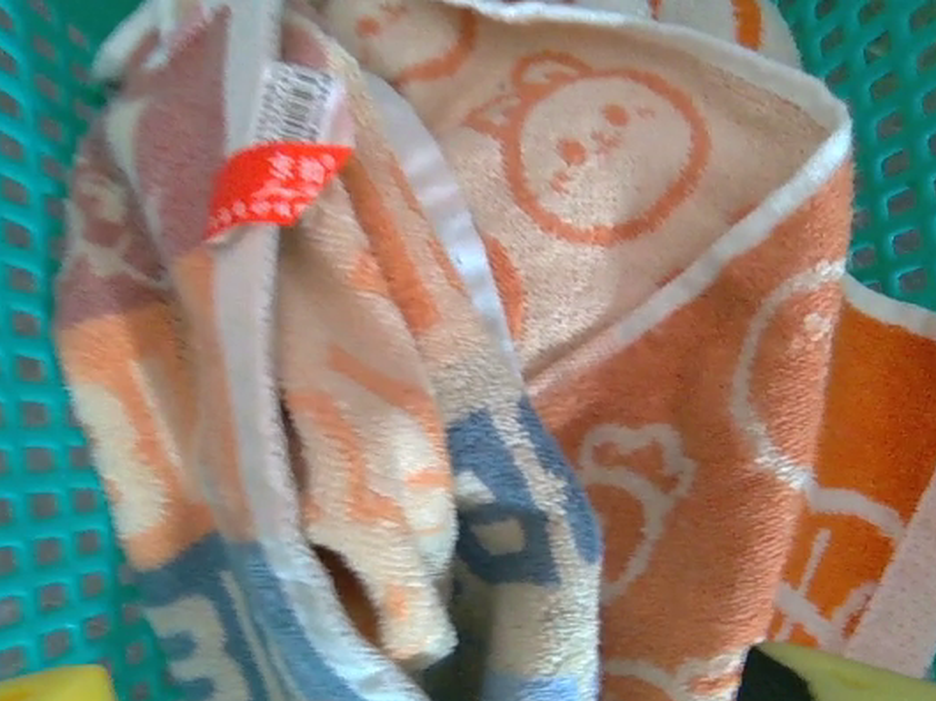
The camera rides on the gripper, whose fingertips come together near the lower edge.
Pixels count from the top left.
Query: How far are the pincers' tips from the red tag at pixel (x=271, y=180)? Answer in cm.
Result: 9.0 cm.
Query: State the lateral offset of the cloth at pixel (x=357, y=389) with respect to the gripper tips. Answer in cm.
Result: Left: 1.2 cm.
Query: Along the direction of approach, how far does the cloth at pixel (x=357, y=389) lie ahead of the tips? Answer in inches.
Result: 2.0 in.
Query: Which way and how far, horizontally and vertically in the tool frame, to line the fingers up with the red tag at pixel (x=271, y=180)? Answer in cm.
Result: Left: 2.8 cm; up: 5.7 cm.
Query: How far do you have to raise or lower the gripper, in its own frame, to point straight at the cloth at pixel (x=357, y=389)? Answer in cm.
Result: Up: 2.2 cm.
